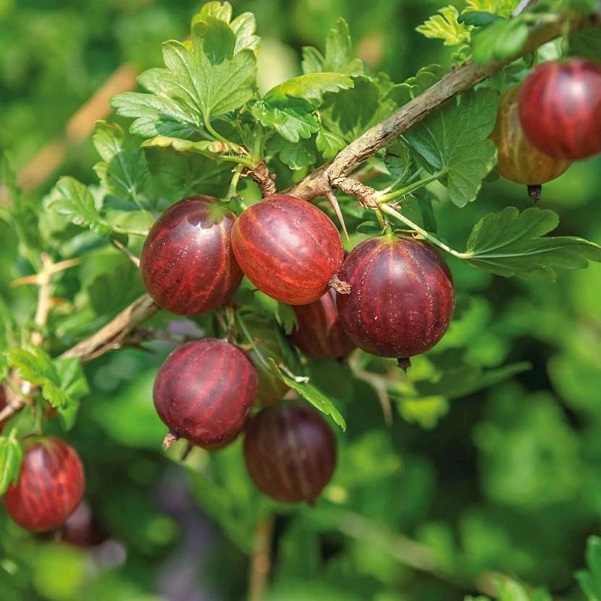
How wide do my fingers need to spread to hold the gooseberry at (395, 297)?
2.0cm
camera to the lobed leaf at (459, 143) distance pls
21.5cm
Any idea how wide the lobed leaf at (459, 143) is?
1.9cm
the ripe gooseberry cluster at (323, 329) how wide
5.4cm
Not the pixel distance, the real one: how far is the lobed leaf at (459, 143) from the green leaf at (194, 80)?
4.7cm
